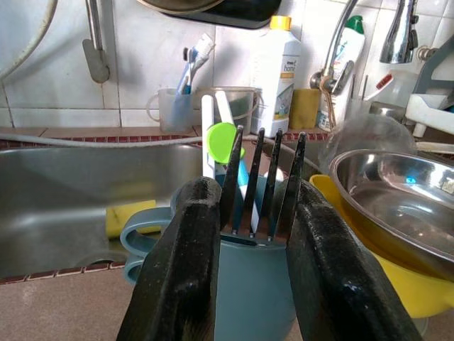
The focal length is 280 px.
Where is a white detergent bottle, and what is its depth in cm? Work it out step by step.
Position in the image: (277, 53)
Opposite edges: (252, 72), (294, 79)
Size in pixels = sqrt((294 - 252)**2 + (79 - 72)**2) = 43 px
True size ~ 8.3 cm
Depth = focal length * true size / size in pixels = 280 * 8.3 / 43 = 54.0 cm
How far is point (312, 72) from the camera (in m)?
0.66
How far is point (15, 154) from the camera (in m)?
0.46
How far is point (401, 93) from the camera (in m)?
0.67
